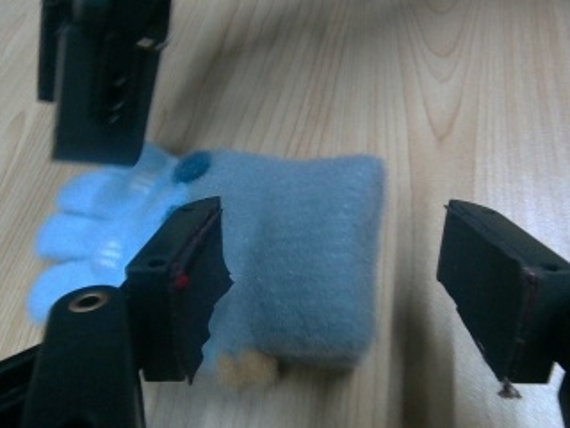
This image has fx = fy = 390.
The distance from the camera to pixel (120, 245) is 0.128m.
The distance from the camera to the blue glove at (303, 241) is 0.118m.
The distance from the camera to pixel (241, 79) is 0.188m.
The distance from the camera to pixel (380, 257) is 0.129m.
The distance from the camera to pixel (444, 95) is 0.156m.
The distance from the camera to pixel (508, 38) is 0.163m.
